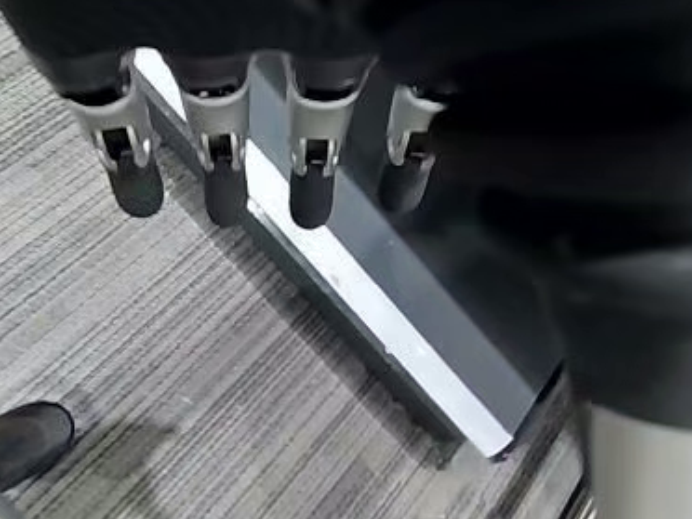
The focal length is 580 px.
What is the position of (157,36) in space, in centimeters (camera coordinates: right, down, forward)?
(-2.6, -3.0, 8.3)

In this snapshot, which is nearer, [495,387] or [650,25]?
[650,25]

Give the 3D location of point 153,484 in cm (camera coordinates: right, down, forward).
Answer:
(-20.6, 23.9, 58.3)

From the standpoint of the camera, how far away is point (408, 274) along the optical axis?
63.1cm

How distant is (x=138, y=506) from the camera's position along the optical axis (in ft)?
1.867

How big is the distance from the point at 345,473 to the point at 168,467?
21.5 centimetres

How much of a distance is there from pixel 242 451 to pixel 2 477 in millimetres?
245

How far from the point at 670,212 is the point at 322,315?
2.259 ft

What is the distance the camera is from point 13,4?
7.7 cm

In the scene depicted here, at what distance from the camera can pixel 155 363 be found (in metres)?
0.625

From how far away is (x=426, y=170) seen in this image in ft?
0.491

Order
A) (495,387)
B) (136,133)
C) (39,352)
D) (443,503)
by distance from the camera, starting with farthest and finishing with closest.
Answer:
(443,503) → (495,387) → (39,352) → (136,133)

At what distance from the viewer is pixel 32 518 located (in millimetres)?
523

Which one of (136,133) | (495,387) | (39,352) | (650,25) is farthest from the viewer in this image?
(495,387)

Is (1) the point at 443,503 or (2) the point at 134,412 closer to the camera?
(2) the point at 134,412

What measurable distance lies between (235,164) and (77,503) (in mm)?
517

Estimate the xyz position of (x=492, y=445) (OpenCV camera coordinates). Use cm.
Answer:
(15.5, 19.9, 61.1)

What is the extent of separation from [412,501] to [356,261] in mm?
333

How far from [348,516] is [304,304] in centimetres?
26.7

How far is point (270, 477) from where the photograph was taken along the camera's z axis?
64.2 cm

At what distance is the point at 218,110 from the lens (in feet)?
0.492

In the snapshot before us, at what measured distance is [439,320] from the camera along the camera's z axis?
632 mm

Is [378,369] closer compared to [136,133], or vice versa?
[136,133]
